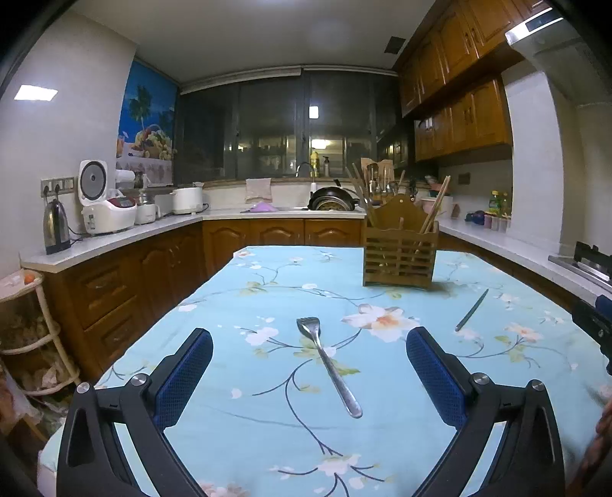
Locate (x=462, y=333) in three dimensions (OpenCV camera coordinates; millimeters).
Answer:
(253, 118, 315)

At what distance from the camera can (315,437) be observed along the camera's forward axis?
6.85 inches

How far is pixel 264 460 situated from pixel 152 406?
0.492 ft

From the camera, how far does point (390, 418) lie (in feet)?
0.614

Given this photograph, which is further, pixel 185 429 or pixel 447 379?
pixel 185 429

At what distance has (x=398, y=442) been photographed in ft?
0.511

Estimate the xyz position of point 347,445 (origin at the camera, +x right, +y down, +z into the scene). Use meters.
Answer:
(0.037, 0.161, 0.161)

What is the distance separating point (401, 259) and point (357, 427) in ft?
1.161

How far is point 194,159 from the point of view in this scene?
208.8 centimetres

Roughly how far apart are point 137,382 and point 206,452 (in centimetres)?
15.1

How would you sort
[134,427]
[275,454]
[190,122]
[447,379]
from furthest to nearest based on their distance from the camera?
[190,122], [275,454], [447,379], [134,427]

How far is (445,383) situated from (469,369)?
248 millimetres

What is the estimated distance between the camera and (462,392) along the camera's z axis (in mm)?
58

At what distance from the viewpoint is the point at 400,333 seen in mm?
333

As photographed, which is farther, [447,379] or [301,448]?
[301,448]

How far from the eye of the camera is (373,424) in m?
0.182

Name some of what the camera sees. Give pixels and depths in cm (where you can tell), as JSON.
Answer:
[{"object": "dark chopstick", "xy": [471, 310]}, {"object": "steel fork", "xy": [330, 366]}, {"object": "floral blue tablecloth", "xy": [268, 440], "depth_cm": 17.0}, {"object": "kettle", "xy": [56, 226]}]

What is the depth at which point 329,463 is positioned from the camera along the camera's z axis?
14.3 centimetres
